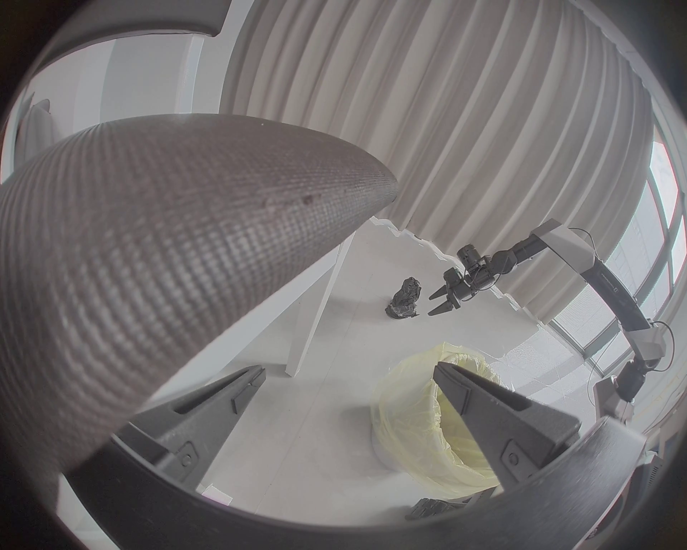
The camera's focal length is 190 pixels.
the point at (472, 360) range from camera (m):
0.289
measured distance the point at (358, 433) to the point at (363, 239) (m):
0.841
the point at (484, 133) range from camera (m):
0.664
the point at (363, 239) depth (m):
0.974
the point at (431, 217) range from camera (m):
1.115
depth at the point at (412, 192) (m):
1.061
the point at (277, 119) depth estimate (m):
1.036
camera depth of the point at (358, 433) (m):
0.348
